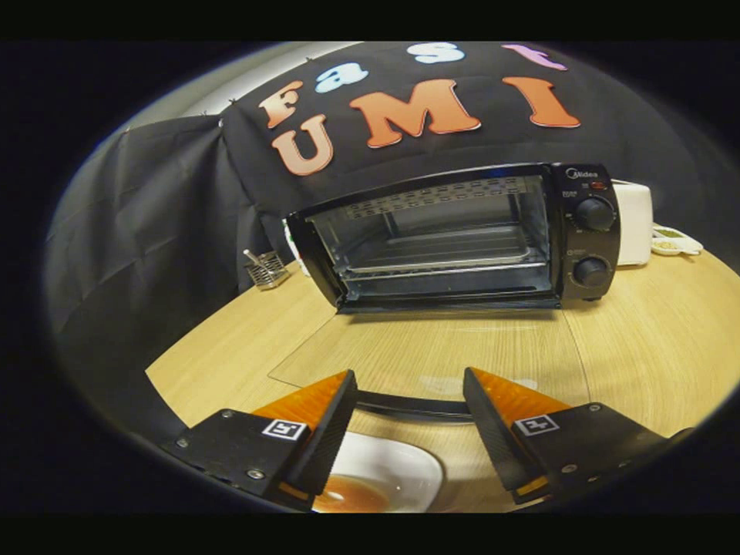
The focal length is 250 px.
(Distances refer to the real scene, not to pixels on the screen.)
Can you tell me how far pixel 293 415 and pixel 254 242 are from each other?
1180 mm

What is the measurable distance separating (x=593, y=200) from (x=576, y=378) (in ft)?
0.589

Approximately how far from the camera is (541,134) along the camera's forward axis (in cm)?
44.3

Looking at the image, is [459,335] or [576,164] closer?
[576,164]

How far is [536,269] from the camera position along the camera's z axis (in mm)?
226

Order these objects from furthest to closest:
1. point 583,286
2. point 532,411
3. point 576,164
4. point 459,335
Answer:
1. point 459,335
2. point 583,286
3. point 576,164
4. point 532,411

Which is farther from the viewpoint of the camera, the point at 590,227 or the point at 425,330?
the point at 425,330

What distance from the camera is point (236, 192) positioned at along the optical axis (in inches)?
39.67

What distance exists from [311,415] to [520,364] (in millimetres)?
195

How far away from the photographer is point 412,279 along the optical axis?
322 mm

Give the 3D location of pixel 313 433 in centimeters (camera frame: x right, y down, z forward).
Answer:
(-2.6, 7.0, 7.7)

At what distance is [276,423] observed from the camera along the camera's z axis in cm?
7.5

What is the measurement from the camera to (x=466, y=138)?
21.95 inches

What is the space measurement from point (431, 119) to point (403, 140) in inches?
4.69

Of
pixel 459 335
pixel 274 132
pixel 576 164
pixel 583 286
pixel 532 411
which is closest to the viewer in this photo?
pixel 532 411

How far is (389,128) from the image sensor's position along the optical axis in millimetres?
631

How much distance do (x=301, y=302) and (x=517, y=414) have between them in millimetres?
504

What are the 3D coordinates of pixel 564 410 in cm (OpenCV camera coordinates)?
(7.3, 6.0, 5.9)

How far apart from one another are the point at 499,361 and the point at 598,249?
0.527 ft

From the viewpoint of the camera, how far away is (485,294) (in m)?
0.259

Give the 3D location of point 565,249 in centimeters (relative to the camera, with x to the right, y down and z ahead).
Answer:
(17.8, -3.2, 17.5)

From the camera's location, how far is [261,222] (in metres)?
1.129
